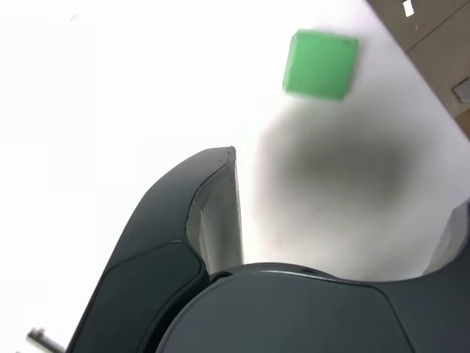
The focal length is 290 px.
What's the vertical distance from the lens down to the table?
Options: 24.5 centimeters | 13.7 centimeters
24.5 centimeters
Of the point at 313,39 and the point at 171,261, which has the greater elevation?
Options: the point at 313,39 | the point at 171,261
the point at 171,261
